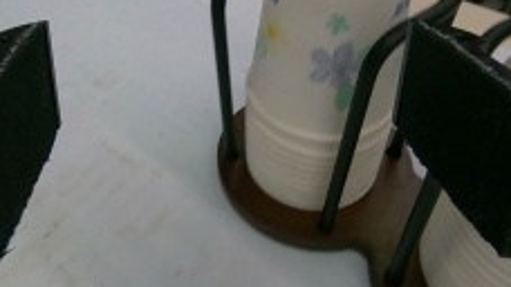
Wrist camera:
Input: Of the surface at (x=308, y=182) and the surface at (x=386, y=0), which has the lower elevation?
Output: the surface at (x=308, y=182)
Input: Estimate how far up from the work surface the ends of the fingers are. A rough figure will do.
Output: roughly 152 mm
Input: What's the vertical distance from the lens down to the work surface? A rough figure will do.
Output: roughly 232 mm
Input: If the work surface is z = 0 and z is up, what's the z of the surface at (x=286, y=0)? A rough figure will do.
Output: roughly 125 mm
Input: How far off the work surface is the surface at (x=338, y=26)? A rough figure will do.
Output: roughly 122 mm
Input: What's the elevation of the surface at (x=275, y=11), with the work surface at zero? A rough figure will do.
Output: roughly 118 mm
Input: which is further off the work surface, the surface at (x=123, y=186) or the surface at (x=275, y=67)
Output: the surface at (x=275, y=67)
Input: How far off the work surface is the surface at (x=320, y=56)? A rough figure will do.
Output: roughly 107 mm
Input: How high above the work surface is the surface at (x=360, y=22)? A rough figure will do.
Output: roughly 124 mm
